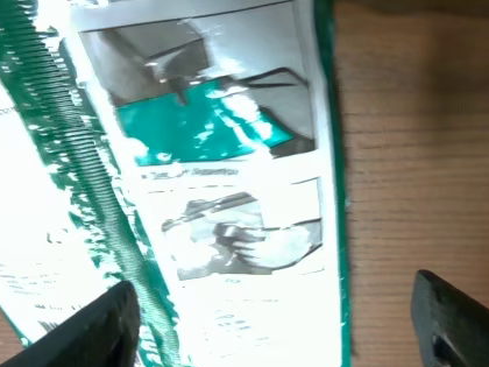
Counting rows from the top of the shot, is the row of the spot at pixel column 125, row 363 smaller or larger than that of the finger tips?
Larger.
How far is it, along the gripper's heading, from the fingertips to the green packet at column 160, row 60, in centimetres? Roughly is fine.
Approximately 2 cm.
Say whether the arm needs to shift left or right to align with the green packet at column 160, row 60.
Left!
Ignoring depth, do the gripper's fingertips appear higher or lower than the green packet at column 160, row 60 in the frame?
Lower.
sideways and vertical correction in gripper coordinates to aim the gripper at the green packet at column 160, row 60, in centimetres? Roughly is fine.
3 cm left, then 6 cm up.
